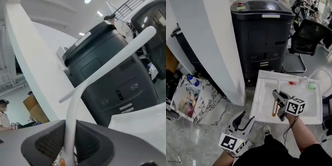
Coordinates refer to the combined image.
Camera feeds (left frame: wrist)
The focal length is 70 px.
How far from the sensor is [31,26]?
1.683ft

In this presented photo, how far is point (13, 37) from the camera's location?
1.264ft

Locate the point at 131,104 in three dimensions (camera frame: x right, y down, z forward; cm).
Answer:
(36.3, 15.3, 48.6)

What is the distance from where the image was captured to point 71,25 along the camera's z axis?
497.6 cm

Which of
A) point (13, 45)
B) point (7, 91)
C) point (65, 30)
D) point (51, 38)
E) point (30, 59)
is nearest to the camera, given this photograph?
point (30, 59)

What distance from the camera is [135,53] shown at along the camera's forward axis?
0.463 m

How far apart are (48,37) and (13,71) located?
1699mm

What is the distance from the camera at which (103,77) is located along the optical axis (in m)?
0.520

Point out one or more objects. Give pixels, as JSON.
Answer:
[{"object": "stem", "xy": [100, 71]}]

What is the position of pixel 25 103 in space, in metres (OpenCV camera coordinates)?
(-1.052, 0.386, 1.078)

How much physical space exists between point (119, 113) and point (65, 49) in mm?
2004

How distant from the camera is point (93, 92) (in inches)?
22.43

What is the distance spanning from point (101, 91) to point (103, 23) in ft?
1.558

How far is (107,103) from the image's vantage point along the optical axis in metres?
0.545

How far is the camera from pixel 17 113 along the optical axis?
2.436 m

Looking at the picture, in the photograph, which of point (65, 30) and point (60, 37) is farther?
point (65, 30)

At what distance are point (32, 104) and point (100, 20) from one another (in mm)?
7234

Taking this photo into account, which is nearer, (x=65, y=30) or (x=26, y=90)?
(x=26, y=90)
